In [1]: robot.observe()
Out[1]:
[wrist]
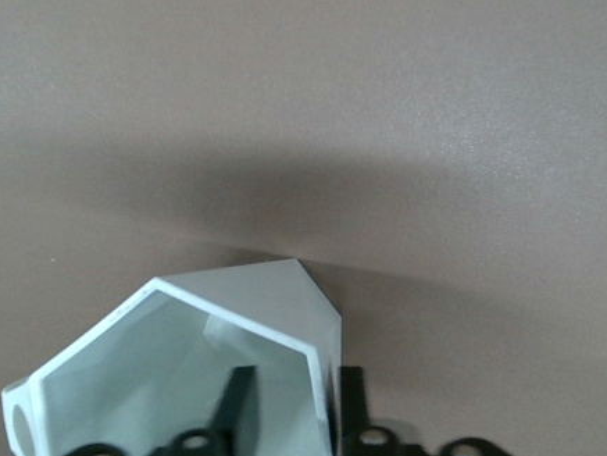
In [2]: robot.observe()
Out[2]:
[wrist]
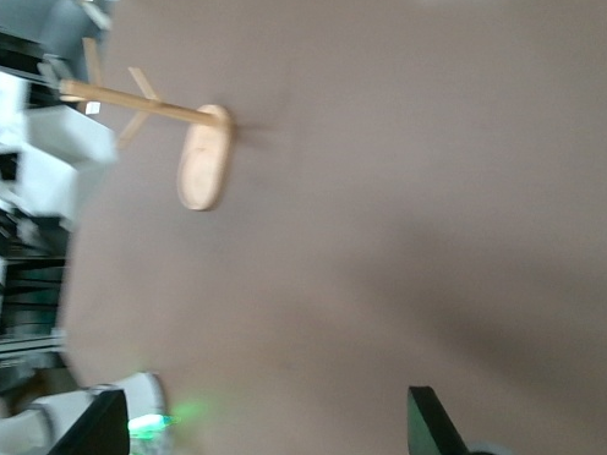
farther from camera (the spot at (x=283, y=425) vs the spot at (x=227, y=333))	the spot at (x=227, y=333)
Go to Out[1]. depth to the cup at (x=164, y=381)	19.3 centimeters
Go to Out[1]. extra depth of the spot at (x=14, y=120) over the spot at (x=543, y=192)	3.5 centimeters
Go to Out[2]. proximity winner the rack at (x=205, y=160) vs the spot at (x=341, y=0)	the spot at (x=341, y=0)
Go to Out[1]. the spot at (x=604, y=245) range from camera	21.1 centimeters
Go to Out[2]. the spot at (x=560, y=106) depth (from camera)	50.0 centimeters
